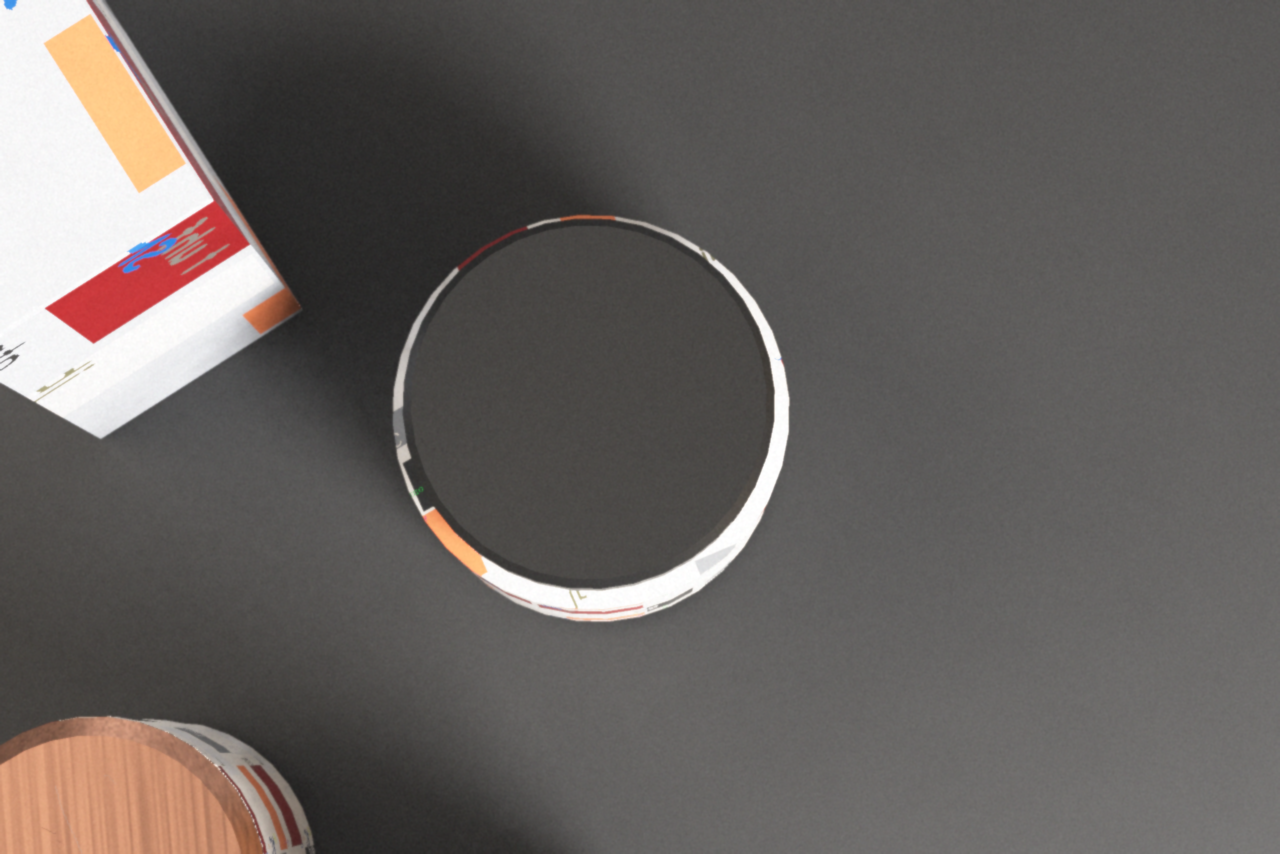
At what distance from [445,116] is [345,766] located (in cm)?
16.3

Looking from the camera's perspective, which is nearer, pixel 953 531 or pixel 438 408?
pixel 438 408

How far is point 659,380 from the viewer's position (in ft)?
2.384

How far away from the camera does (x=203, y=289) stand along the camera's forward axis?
0.731 metres

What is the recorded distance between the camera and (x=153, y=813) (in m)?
0.703

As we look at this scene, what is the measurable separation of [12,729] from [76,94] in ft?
0.692

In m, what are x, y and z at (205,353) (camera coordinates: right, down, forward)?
(-0.105, -0.018, 0.800)

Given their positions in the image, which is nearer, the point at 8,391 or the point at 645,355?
the point at 645,355

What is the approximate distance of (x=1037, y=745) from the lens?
812 mm

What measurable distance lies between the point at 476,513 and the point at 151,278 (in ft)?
0.292

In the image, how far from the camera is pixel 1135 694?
2.669 ft

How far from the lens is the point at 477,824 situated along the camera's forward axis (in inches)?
31.95

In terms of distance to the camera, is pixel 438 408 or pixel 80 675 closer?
pixel 438 408

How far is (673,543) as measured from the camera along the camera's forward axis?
2.372 ft

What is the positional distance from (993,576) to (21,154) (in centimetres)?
27.7

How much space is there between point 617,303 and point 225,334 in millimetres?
114

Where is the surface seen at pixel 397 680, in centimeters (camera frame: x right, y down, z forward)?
(-5.9, 6.2, 81.5)

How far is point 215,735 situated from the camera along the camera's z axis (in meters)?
0.780

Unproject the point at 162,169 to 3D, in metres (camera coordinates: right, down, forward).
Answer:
(-0.095, -0.051, 0.661)

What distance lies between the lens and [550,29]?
0.831 metres

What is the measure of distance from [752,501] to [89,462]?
0.590 feet
